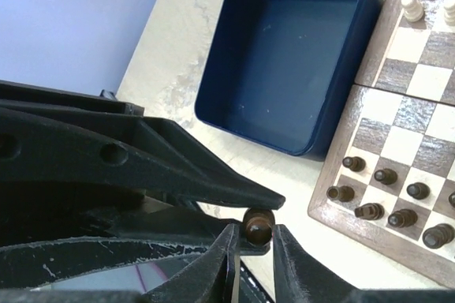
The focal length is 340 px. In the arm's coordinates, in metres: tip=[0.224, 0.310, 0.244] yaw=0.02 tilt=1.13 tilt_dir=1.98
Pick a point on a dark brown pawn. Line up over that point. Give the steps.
Dark brown pawn: at (342, 193)
Going straight down, the gripper lands at: (399, 228)
Offset right in the image ≈ -0.049 m
Offset up in the image ≈ 0.034 m
Image right, in the arm's axes = (cos(yaw), sin(yaw)) = (cos(0.02), sin(0.02)) = (1.000, 0.020)
Image up, in the arm's axes = (-sin(yaw), cos(yaw)) = (-0.020, 1.000)
Move = offset right * image right + offset up * image up = -0.049 * (1.000, 0.020) + 0.034 * (-0.020, 1.000) = (-0.050, 0.033) m
Goal = tip + move = (0.224, 0.310) + (-0.050, 0.033) = (0.174, 0.343) m
Distance to move = sqrt((-0.050)^2 + 0.033^2) = 0.060 m
Lined up already (within 0.02 m)? 0.060 >= 0.02, so no
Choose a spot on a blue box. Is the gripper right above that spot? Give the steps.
Blue box: at (289, 43)
Going straight down, the gripper lands at: (399, 228)
Offset right in the image ≈ -0.126 m
Offset up in the image ≈ 0.226 m
Image right, in the arm's axes = (cos(yaw), sin(yaw)) = (cos(0.02), sin(0.02)) = (1.000, 0.020)
Image up, in the arm's axes = (-sin(yaw), cos(yaw)) = (-0.020, 1.000)
Move = offset right * image right + offset up * image up = -0.126 * (1.000, 0.020) + 0.226 * (-0.020, 1.000) = (-0.131, 0.223) m
Goal = tip + move = (0.224, 0.310) + (-0.131, 0.223) = (0.093, 0.533) m
Distance to move = sqrt((-0.131)^2 + 0.223^2) = 0.259 m
Lined up (within 0.02 m)? 0.259 >= 0.02, so no
